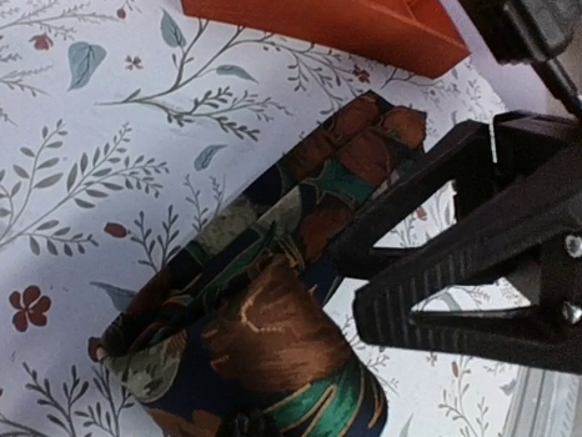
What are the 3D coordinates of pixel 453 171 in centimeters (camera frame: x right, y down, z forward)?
(6.2, -1.7, 15.3)

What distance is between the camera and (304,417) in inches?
3.62

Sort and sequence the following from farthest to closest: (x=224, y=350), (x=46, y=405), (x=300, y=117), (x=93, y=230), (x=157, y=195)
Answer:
(x=300, y=117)
(x=157, y=195)
(x=93, y=230)
(x=46, y=405)
(x=224, y=350)

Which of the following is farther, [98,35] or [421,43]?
[421,43]

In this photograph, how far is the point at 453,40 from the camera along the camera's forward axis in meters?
0.341

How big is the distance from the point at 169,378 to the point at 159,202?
0.093m

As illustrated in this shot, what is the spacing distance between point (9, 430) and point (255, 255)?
12.3 cm

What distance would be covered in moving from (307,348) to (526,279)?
0.102 metres

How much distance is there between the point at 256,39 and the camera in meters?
0.261

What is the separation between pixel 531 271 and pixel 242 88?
0.582 feet

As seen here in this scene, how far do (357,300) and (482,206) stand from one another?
43mm

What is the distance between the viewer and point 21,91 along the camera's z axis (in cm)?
15.8

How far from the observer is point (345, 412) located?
9.6 cm

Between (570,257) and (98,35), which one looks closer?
(570,257)

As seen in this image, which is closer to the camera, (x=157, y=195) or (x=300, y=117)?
(x=157, y=195)

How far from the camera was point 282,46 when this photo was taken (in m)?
0.273

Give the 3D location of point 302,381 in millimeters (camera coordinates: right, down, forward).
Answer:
(3, 37, 93)

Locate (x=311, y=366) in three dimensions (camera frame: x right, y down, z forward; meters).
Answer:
(0.005, 0.034, 0.094)

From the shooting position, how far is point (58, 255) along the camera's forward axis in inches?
5.73

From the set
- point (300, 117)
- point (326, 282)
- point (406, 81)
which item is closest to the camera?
point (326, 282)

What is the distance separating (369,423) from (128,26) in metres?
0.219

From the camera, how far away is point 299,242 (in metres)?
0.201

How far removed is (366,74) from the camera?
32.2cm
